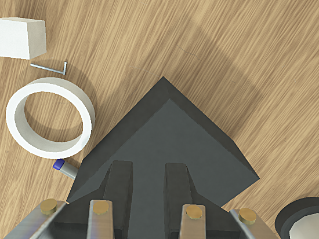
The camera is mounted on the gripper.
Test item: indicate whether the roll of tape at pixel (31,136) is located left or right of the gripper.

The answer is left.

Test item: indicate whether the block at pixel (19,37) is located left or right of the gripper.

The answer is left.

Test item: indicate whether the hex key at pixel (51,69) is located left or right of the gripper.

The answer is left.

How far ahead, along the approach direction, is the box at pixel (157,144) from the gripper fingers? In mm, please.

Estimated 110 millimeters.

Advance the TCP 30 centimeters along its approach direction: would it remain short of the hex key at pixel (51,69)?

No

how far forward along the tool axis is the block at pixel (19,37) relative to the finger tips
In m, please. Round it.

Around 0.14 meters to go.

